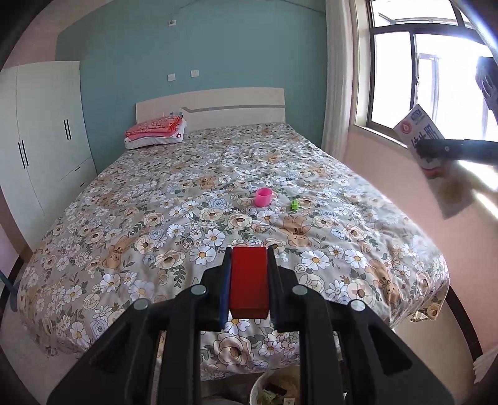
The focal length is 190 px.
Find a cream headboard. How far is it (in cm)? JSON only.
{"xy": [239, 106], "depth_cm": 198.6}
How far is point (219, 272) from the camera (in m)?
0.09
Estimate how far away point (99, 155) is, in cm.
199.1
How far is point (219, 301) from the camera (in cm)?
7.5
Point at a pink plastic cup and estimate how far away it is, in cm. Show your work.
Location: (263, 194)
Opposite edges: (260, 207), (265, 187)
Apparent span = √((265 − 260)² + (207 − 187)²) = 21 px
Physical span ≈ 8.1 cm
Distance from the camera = focal length × physical span ÷ apparent span = 190 × 8.1 ÷ 21 = 73.3 cm
